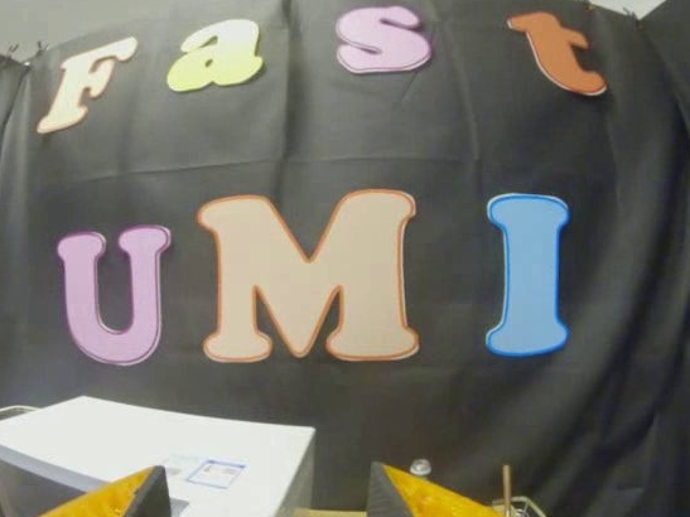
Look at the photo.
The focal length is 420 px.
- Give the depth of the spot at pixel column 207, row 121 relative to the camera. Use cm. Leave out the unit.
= 72.9
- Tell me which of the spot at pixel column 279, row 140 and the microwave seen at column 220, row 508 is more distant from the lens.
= spot at pixel column 279, row 140
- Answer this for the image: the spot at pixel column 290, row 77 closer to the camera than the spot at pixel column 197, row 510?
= nope
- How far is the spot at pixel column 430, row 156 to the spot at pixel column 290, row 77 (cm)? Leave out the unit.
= 32.9
